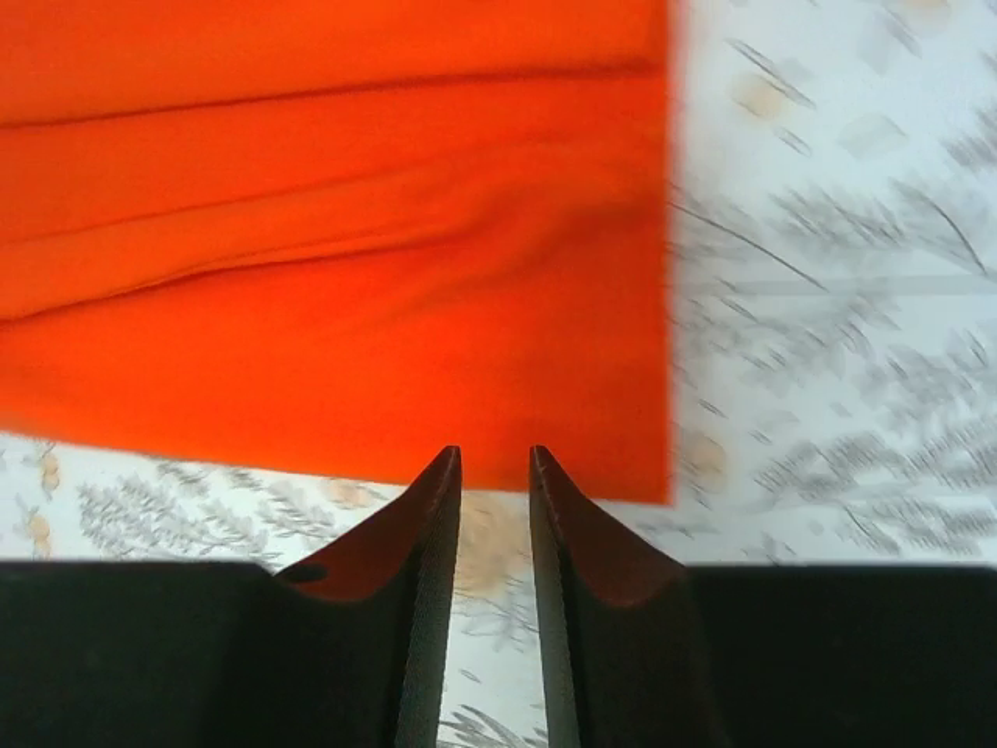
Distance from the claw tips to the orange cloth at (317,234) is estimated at 8.9 centimetres.
